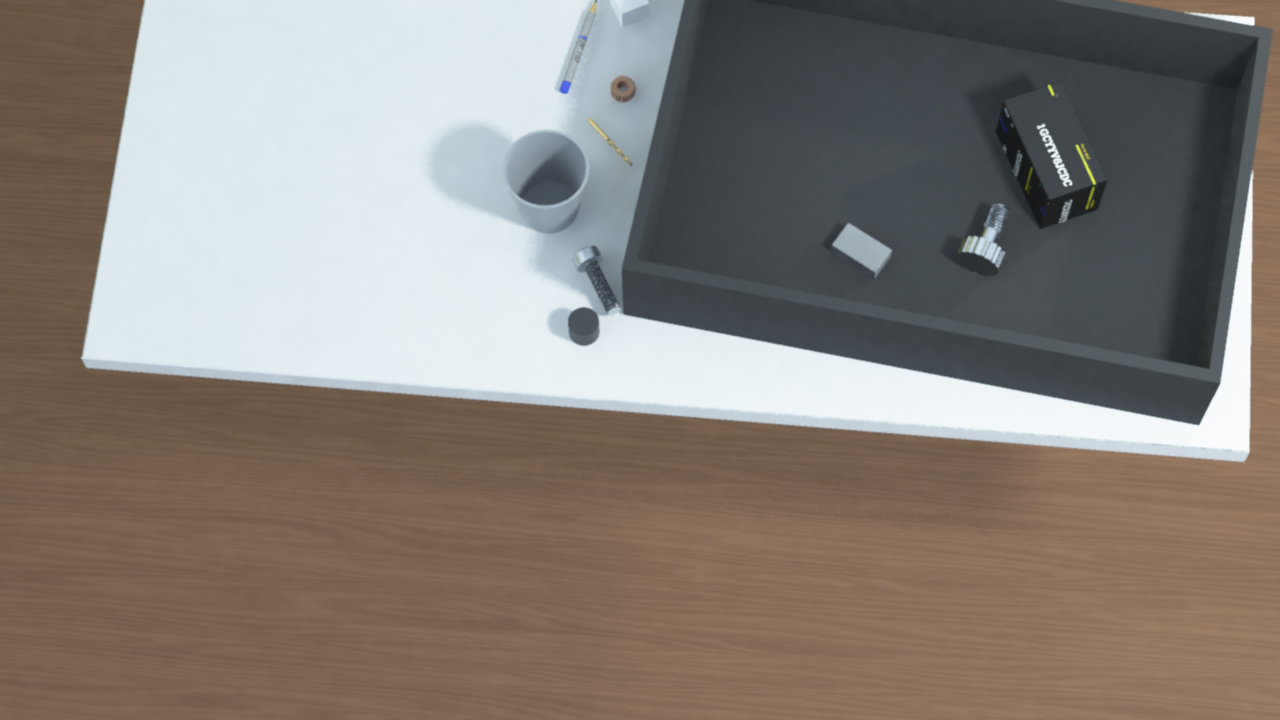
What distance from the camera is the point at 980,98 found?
3.008 m

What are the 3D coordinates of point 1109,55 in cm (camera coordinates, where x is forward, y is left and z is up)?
(299.9, -49.9, 32.4)

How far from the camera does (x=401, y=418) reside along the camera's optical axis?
375.5cm

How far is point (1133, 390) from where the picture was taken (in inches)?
111.10

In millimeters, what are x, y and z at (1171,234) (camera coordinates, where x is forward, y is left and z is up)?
(2947, -555, 131)

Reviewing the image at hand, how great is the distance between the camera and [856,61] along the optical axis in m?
3.025

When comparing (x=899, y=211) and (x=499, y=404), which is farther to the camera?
(x=499, y=404)

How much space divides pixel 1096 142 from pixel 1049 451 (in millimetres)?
822

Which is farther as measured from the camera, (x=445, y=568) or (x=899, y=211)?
(x=445, y=568)

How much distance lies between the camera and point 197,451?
3.741m

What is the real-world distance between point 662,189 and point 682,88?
4.26 inches

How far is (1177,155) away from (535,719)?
1.155 m

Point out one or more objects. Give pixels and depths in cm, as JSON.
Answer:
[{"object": "cup", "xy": [546, 179], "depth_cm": 297.3}, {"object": "cap", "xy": [583, 326], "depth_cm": 288.8}]

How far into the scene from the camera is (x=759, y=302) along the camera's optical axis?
2816 mm

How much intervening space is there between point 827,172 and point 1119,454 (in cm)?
92.4

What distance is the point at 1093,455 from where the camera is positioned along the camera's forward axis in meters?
3.726

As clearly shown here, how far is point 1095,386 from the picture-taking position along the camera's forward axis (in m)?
2.833
